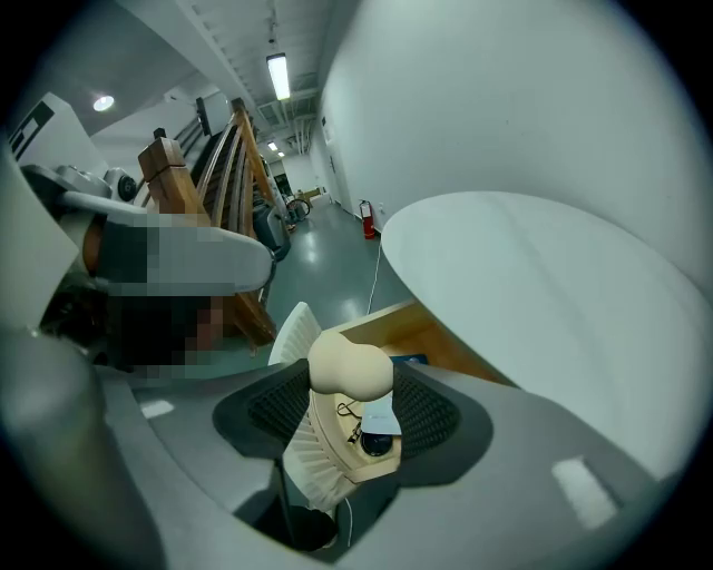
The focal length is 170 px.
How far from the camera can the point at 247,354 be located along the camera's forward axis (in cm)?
106.0

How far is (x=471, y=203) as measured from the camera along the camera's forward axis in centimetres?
26.5

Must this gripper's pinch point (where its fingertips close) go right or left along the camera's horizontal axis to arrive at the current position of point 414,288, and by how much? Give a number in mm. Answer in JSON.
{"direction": "right", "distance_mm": 53}

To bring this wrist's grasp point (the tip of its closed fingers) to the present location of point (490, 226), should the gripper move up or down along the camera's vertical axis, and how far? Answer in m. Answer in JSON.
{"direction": "up", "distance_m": 0.125}

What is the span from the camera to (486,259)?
128mm

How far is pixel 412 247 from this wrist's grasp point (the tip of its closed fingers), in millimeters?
132

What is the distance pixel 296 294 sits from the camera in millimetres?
1506

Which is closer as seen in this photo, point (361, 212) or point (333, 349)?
point (333, 349)

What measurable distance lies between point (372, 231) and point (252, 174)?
6.359ft

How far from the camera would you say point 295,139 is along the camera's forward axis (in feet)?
10.30

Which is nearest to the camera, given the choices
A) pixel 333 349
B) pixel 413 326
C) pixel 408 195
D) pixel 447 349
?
pixel 333 349

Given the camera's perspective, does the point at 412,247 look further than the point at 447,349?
No

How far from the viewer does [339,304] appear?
1.29m

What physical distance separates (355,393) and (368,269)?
1485 mm

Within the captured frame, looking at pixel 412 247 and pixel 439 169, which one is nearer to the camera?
pixel 412 247

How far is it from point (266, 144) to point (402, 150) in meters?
3.96

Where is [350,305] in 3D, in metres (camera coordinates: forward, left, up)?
(1.264, 0.016, -0.176)

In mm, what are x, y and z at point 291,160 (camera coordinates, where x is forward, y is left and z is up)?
(3364, 1446, 2886)

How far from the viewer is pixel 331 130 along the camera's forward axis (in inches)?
83.04

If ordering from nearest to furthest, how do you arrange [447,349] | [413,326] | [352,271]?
[447,349] → [413,326] → [352,271]

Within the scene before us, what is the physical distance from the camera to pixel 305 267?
184.1cm

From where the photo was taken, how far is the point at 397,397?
0.270 ft

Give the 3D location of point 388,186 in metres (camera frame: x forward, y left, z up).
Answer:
(1.262, -0.294, 0.790)

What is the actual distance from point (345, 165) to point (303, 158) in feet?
6.89

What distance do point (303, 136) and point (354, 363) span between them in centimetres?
472.9

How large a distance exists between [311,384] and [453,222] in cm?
24.9

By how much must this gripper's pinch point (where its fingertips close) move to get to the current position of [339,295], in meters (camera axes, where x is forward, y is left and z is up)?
(1.269, 0.102, -0.055)
